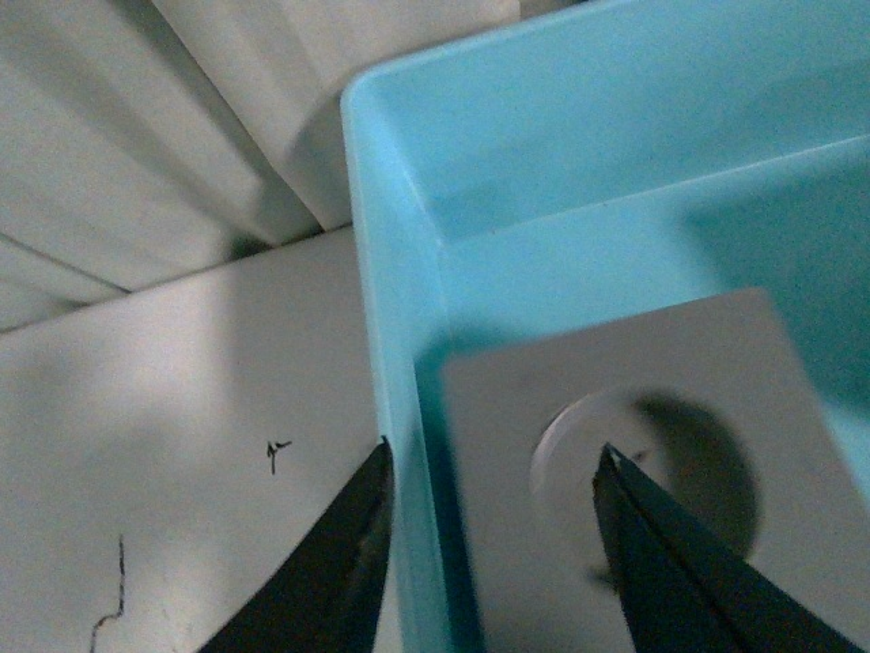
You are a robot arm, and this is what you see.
**Question:** Left or right: which way must the jaws travel to line up with the cube at pixel [680, 410]?
**Answer:** Easy: right.

**Question:** After a 78 millimetres push forward along its pointing axis, is the end effector still shy of the cube at pixel [680, 410]? True or false?
**Answer:** false

